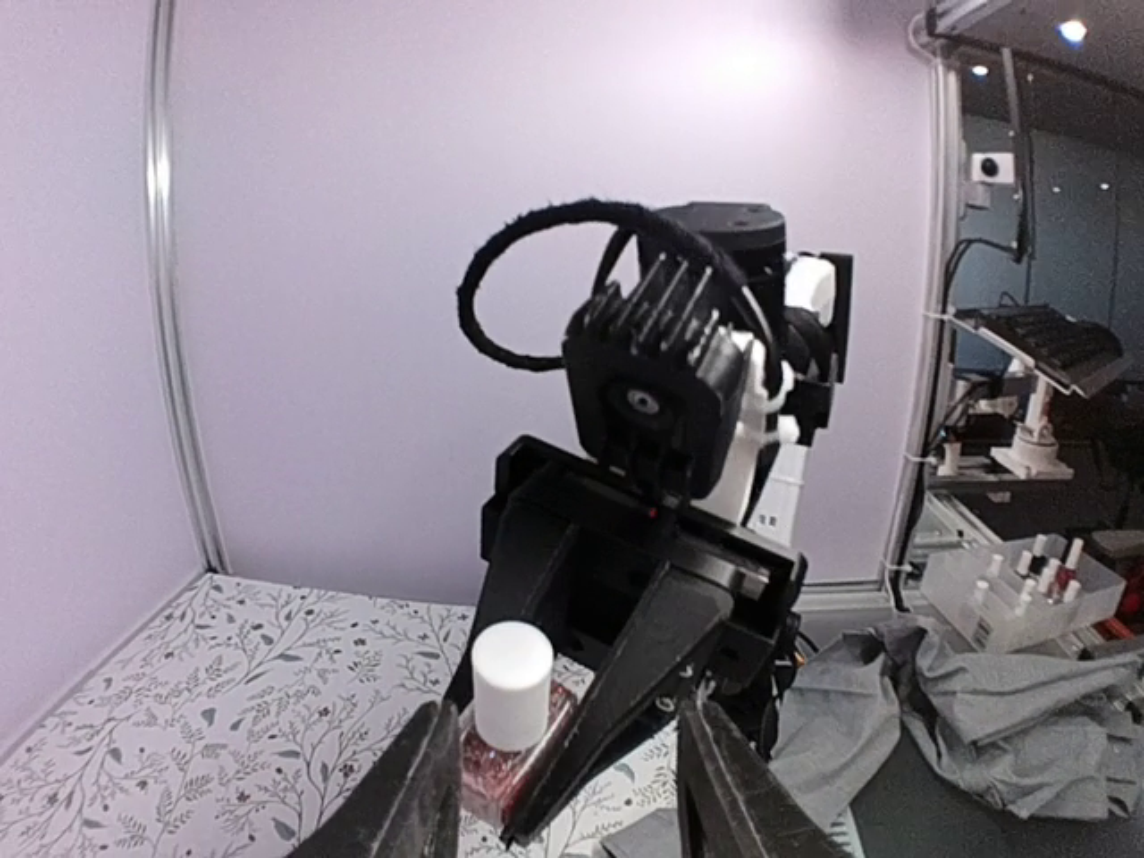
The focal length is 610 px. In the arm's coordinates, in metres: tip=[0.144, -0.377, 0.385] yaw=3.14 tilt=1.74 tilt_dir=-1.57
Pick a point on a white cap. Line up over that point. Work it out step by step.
White cap: at (513, 656)
Going straight down, the gripper lands: below the image
Error right in the image ≈ -0.010 m
Error up in the image ≈ 0.016 m
Image right, in the arm's axes = (cos(yaw), sin(yaw)) = (cos(3.14), sin(3.14)) = (-1.000, 0.002)
Image up, in the arm's axes = (-sin(yaw), cos(yaw)) = (-0.002, -1.000)
Move = error right × image right + error up × image up = -0.010 × (-1.000, 0.002) + 0.016 × (-0.002, -1.000) = (0.010, -0.016) m
New position = tip + move = (0.144, -0.377) + (0.010, -0.016) = (0.154, -0.393) m
Length of the move = √(0.010² + (-0.016)²) = 0.019 m
Already lined up (within 0.02 m)? 0.019 < 0.02, so yes
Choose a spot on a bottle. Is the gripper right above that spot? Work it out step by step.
Bottle: at (519, 715)
Going straight down, the gripper lands: below the image
Error right in the image ≈ -0.009 m
Error up in the image ≈ 0.013 m
Image right, in the arm's axes = (cos(yaw), sin(yaw)) = (cos(3.14), sin(3.14)) = (-1.000, 0.002)
Image up, in the arm's axes = (-sin(yaw), cos(yaw)) = (-0.002, -1.000)
Move = error right × image right + error up × image up = -0.009 × (-1.000, 0.002) + 0.013 × (-0.002, -1.000) = (0.009, -0.013) m
New position = tip + move = (0.144, -0.377) + (0.009, -0.013) = (0.153, -0.390) m
Length of the move = √(0.009² + (-0.013)²) = 0.016 m
Lined up (within 0.02 m)? 0.016 < 0.02, so yes
